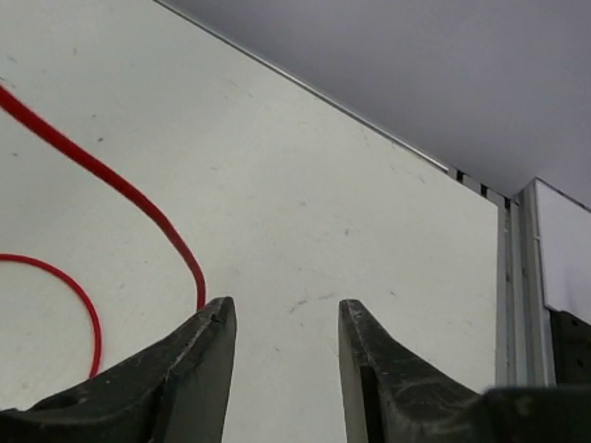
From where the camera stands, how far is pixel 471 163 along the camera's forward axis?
1.775 ft

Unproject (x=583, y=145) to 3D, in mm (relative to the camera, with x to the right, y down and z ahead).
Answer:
(287, -76, 506)

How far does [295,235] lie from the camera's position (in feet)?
1.12

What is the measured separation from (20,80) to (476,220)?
1.207 ft

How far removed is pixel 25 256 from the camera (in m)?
0.25

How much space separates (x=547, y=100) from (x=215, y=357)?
0.47 meters

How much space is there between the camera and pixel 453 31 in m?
0.48

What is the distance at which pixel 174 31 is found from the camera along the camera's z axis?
45.0 centimetres

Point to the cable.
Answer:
(52, 138)

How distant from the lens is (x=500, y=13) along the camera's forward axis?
460 millimetres

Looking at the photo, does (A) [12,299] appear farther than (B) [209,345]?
Yes

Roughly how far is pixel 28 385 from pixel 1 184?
116mm

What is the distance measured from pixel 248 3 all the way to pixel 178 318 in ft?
1.19

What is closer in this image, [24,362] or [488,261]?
[24,362]

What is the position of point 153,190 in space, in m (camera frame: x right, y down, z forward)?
(-0.087, -0.019, 0.317)

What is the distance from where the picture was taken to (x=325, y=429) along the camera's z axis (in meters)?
0.26

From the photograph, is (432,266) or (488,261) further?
(488,261)

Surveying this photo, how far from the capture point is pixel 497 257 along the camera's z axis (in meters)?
0.43
